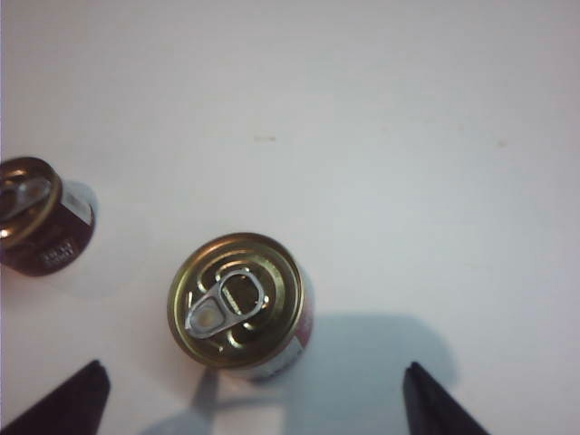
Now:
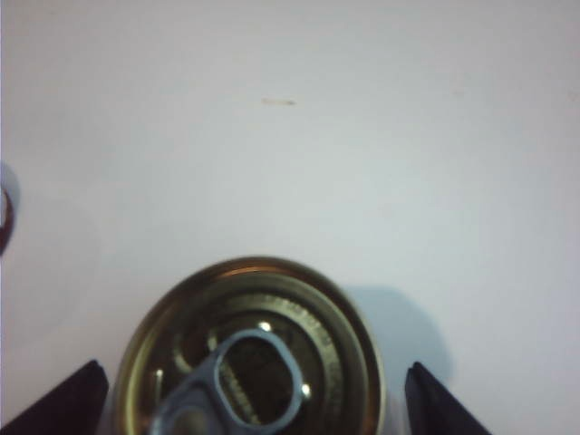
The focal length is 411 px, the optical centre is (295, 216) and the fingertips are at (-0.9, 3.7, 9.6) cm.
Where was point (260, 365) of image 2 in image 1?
[243, 288]
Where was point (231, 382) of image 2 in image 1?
[228, 296]
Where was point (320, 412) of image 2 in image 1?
[272, 308]
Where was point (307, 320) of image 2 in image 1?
[268, 265]
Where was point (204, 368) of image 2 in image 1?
[213, 289]
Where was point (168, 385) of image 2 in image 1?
[195, 299]
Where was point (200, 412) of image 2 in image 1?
[211, 310]
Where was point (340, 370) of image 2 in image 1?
[283, 288]
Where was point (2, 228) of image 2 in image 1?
[89, 226]
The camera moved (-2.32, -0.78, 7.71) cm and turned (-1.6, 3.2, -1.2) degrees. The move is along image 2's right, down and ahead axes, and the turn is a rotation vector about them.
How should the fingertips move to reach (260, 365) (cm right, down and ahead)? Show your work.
Same point in image 1: (243, 288)
Lens distortion: small
Without the rotation = (243, 288) rotated by (1.6, -3.2, 1.2) degrees = (218, 275)
Disparity in y = 275 - 365 = -90 px
Pixels from centre = 275 - 216 = 59 px
Depth = (focal length * move down - pixels from centre * move ahead) / disparity = (411 * (-0.78) - 59 * 7.71) / (-90) = (-320.58 - 454.89) / (-90) = -775.47 / (-90) = 8.6 cm
Right of the camera = (x - centre x) * depth / focal length = (260 - 295) * 8.6 / 411 = -0.7 cm
Down from the camera = (y - centre y) * depth / focal length = (365 - 216) * 8.6 / 411 = 3.1 cm
Offset = (right, down, depth) - fingertips = (-0.7, 3.1, 8.6) - (-0.9, 3.7, 9.6) = (0.2, -0.6, -1.0) cm
Between the fingers? maybe
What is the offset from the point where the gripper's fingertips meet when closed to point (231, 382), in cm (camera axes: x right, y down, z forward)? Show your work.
Same point in image 1: (228, 296)
Lens distortion: small
Without the rotation = (228, 296) rotated by (1.6, -3.2, 1.2) degrees = (203, 283)
Disparity in y = 283 - 382 = -99 px
Pixels from centre = 283 - 216 = 67 px
Depth = (focal length * move down - pixels from centre * move ahead) / disparity = (411 * (-0.78) - 67 * 7.71) / (-99) = (-320.58 - 516.57) / (-99) = -837.15 / (-99) = 8.5 cm
Right of the camera = (x - centre x) * depth / focal length = (231 - 295) * 8.5 / 411 = -1.3 cm
Down from the camera = (y - centre y) * depth / focal length = (382 - 216) * 8.5 / 411 = 3.4 cm
Offset = (right, down, depth) - fingertips = (-1.3, 3.4, 8.5) - (-0.9, 3.7, 9.6) = (-0.4, -0.3, -1.1) cm
Between the fingers? yes
